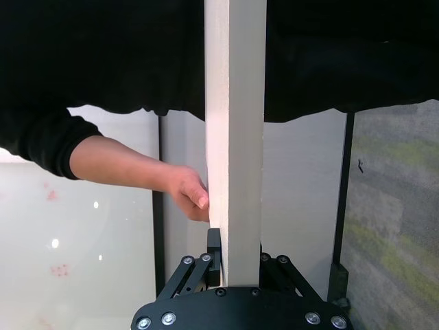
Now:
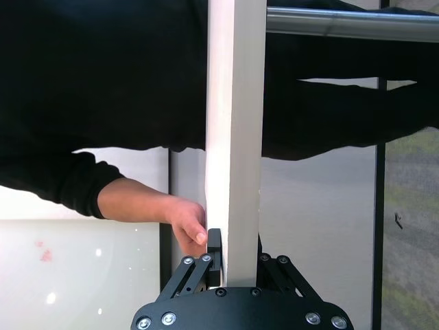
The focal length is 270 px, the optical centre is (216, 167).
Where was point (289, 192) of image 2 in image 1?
[267, 140]
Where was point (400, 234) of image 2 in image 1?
[361, 177]
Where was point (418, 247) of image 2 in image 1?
[372, 186]
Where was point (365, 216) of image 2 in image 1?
[334, 163]
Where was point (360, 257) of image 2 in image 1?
[327, 198]
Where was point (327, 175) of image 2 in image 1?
[302, 126]
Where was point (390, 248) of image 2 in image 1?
[352, 190]
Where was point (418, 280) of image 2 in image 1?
[370, 214]
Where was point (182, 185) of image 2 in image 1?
[171, 133]
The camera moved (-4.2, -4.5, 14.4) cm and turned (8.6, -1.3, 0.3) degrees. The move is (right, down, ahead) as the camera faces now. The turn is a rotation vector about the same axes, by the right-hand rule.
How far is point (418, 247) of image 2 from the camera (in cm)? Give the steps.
Same point in image 1: (372, 186)
Lens distortion: small
Without the rotation = (372, 186) rotated by (-8.6, 1.3, -0.3) degrees = (384, 227)
Shift in x = 384 − 418 = -34 px
Pixels from centre = 384 − 216 = 168 px
Depth = (focal length × move right − pixels from centre × move ahead) ÷ shift = (270 × (-4.2) − 168 × 14.4) ÷ (-34) = (-1134 − 2419.2) ÷ (-34) = -3553.2 ÷ (-34) = 104.5 cm
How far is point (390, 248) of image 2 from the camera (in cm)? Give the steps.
Same point in image 1: (352, 190)
Lens distortion: small
Without the rotation = (352, 190) rotated by (-8.6, 1.3, -0.3) degrees = (363, 231)
Shift in x = 363 − 390 = -27 px
Pixels from centre = 363 − 216 = 147 px
Depth = (focal length × move right − pixels from centre × move ahead) ÷ shift = (270 × (-4.2) − 147 × 14.4) ÷ (-27) = (-1134 − 2116.8) ÷ (-27) = -3250.8 ÷ (-27) = 120.4 cm
